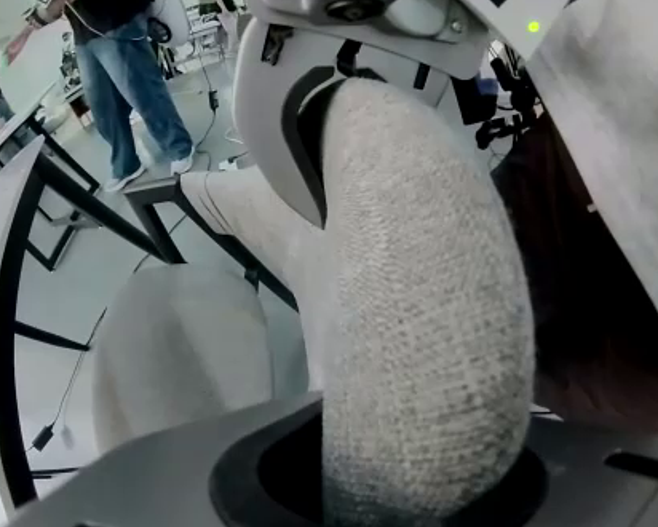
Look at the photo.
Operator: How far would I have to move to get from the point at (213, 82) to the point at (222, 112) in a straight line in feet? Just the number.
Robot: 3
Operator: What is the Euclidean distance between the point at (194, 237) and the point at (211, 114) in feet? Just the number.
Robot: 4
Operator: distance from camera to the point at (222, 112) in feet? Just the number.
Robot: 6
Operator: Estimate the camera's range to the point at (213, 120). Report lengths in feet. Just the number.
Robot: 5
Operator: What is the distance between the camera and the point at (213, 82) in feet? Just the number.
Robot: 7
